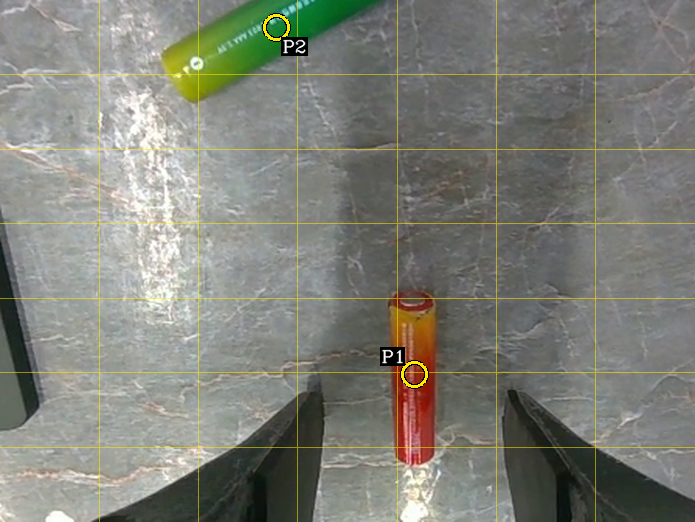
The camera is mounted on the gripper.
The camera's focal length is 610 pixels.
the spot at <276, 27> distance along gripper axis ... 27 mm
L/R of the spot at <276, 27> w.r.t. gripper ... Left
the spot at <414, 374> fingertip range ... 12 mm
